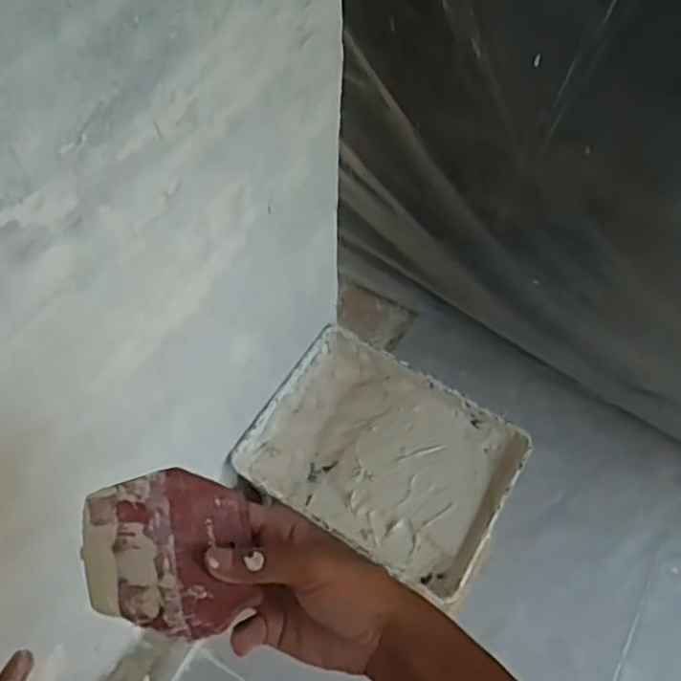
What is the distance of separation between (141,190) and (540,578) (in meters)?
1.133

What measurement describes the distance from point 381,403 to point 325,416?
0.289 ft

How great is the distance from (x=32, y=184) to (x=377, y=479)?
669mm

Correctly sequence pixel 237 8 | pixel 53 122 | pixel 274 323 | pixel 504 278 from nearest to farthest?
pixel 53 122, pixel 237 8, pixel 274 323, pixel 504 278

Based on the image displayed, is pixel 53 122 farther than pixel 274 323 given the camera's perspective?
No

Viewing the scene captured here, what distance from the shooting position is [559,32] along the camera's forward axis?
0.683 meters

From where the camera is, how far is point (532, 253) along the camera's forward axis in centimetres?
105.3

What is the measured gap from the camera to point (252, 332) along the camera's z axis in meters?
0.826

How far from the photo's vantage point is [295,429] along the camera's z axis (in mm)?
1058

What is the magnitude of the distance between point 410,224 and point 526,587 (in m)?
0.724

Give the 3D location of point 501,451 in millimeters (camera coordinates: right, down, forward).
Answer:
(229, 158, 984)

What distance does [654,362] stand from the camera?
3.719 ft

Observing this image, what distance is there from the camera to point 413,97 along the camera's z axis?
904 millimetres

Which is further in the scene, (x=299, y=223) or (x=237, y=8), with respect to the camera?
(x=299, y=223)

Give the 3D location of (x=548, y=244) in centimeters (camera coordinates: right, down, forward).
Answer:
(30.0, -13.9, 100.0)

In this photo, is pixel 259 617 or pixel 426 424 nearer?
pixel 259 617

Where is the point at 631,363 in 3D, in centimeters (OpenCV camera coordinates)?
(49.8, 4.0, 118.6)

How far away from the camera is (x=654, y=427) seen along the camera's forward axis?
1.342 m

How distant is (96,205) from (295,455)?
0.622 m

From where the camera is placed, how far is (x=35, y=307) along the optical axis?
47.2cm

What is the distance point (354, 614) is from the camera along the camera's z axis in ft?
1.284

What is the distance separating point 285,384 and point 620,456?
78.0 centimetres

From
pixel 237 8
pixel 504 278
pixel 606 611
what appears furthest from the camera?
pixel 606 611
